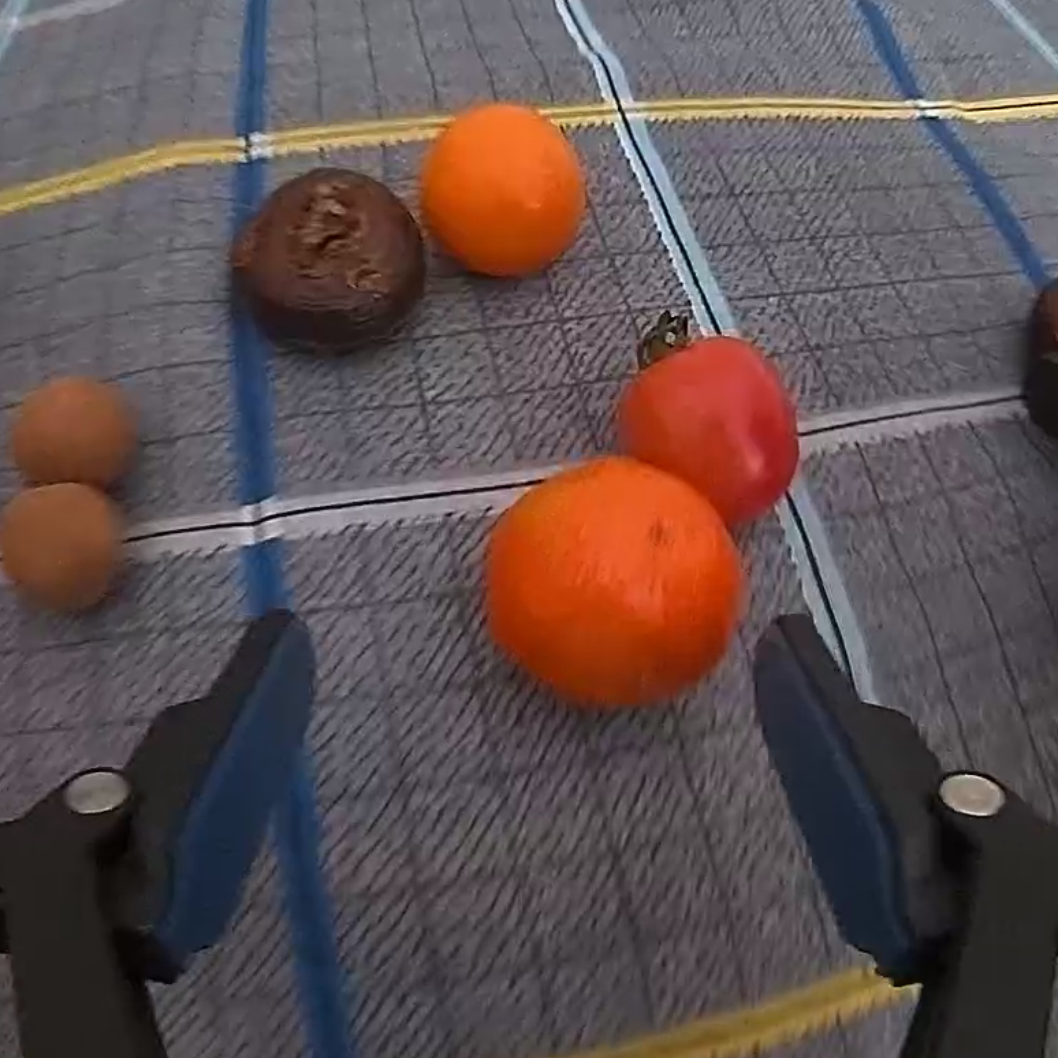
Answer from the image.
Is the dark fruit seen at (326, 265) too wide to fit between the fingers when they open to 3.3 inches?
no
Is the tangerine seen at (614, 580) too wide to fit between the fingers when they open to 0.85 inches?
yes
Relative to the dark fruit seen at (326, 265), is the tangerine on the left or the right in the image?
right
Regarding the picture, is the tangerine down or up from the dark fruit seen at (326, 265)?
down
